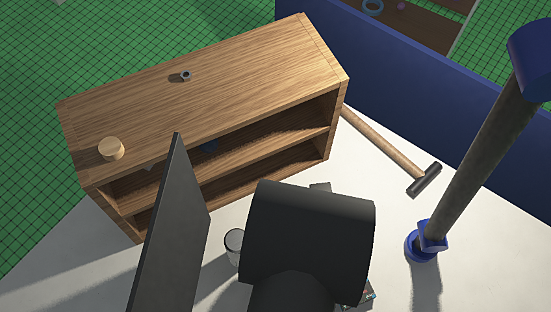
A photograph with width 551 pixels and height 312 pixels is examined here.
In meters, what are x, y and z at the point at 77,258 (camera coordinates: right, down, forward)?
(-0.456, 0.236, 1.040)

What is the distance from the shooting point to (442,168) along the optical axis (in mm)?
1153

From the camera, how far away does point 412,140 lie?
1.488m

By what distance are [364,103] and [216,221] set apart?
0.690m

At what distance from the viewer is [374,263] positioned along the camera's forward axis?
1.041 metres

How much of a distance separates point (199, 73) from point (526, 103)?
1.856ft

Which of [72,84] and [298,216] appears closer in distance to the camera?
[298,216]

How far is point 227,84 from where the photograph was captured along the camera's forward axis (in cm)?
84.3

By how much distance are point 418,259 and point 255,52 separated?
581 millimetres

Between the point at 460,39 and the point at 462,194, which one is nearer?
the point at 462,194

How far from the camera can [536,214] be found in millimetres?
1377

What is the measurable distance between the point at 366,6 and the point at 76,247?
5.882 ft

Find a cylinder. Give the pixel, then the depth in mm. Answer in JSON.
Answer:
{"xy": [111, 149], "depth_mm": 756}

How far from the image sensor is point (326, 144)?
1.071 meters

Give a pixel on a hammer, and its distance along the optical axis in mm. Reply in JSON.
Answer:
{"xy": [395, 153], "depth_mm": 1143}

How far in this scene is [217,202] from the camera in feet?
3.563

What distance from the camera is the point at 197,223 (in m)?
0.849

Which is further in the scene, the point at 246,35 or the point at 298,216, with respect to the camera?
the point at 246,35

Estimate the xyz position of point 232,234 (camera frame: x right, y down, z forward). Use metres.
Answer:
(-0.088, 0.161, 0.931)

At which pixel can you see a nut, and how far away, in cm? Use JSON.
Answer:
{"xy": [185, 73], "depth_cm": 84.7}
